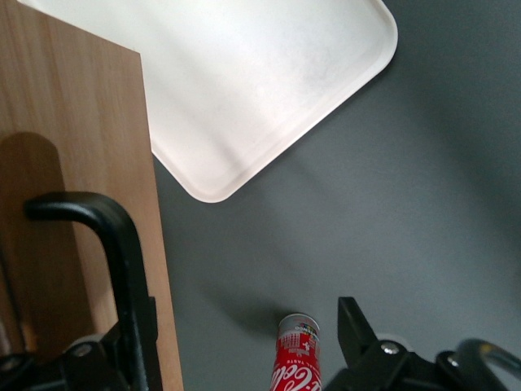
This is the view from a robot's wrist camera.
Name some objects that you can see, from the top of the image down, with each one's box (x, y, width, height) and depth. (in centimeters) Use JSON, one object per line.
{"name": "white plastic tray", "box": [22, 0, 375, 202], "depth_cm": 32.6}
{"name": "red soda can", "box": [269, 314, 53, 77], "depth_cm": 31.5}

